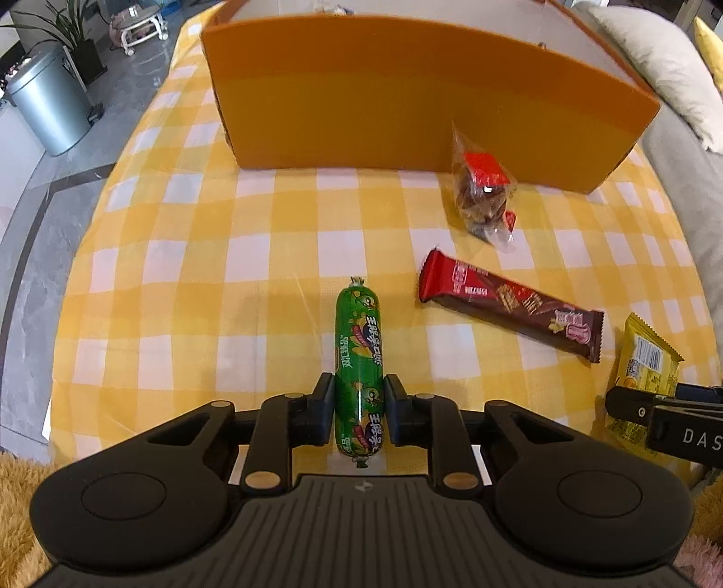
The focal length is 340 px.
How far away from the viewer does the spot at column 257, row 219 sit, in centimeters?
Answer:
approx. 20.5 centimeters
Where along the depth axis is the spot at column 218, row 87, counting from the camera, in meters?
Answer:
approx. 0.150 meters
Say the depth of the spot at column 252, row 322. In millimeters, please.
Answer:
approx. 181 millimeters
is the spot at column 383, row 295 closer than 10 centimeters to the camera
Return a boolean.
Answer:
false
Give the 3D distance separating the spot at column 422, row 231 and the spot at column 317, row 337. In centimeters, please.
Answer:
approx. 9.4 centimeters
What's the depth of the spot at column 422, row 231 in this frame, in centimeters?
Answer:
approx. 20.9 centimeters
